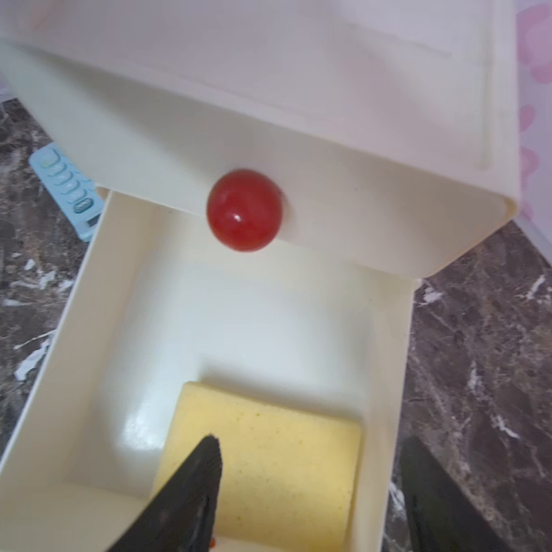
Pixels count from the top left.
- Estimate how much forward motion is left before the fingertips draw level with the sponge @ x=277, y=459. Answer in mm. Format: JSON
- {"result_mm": 63}
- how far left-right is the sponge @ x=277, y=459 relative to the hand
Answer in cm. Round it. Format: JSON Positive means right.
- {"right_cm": -2}
